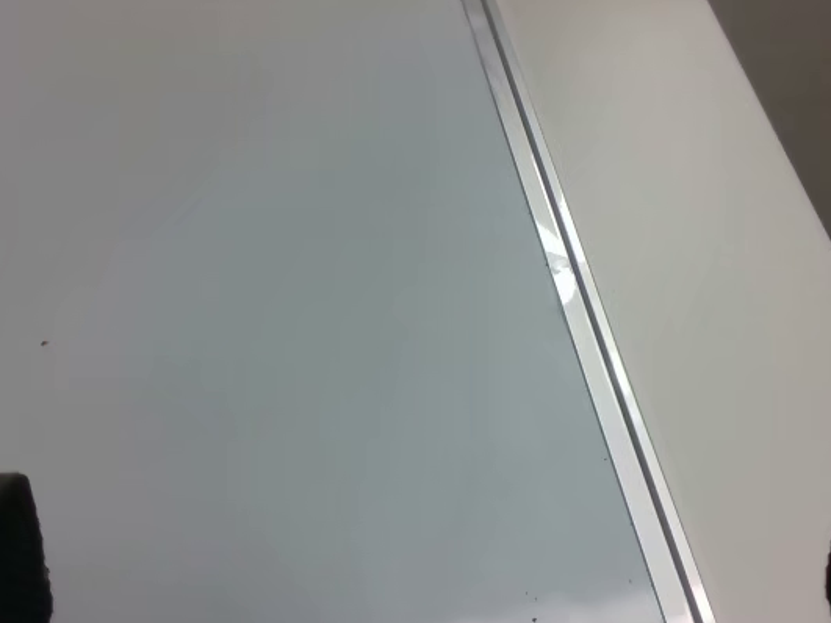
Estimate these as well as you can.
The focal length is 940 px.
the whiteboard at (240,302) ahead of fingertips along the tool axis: 30.1 cm
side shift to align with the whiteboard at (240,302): Left: 8.4 cm
